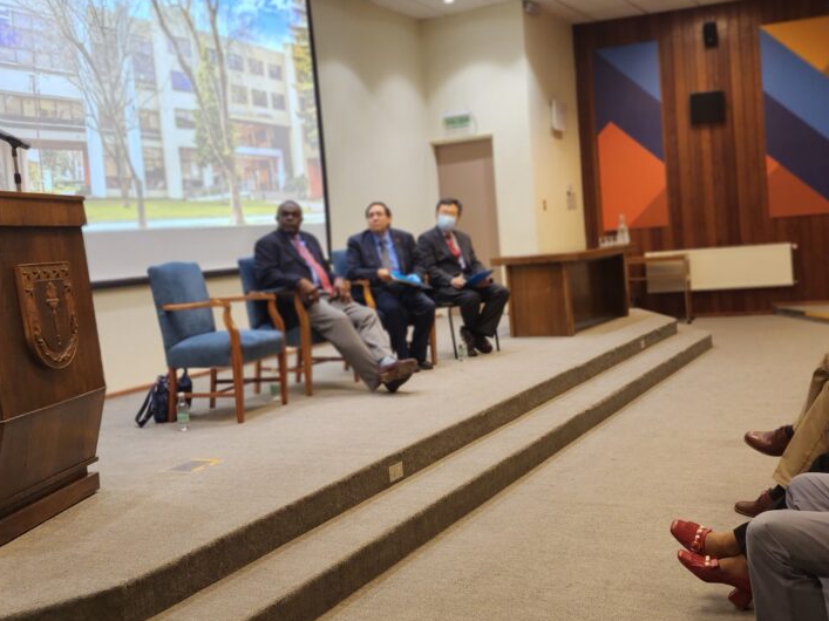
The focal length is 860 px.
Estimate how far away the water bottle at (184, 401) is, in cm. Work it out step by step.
Edges: (185, 370), (182, 431)
Actual size: about 32.1 cm
Size in pixels = sqrt((185 - 182)^2 + (431 - 370)^2) = 61 px
Distance = focal length * actual size / size in pixels = 860 * 32.1 / 61 = 452.6 cm
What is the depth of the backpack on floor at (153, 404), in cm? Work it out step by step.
Edges: (160, 375), (159, 424)
Actual size: about 25.7 cm
Size in pixels = sqrt((160 - 159)^2 + (424 - 375)^2) = 49 px
Distance = focal length * actual size / size in pixels = 860 * 25.7 / 49 = 451.1 cm
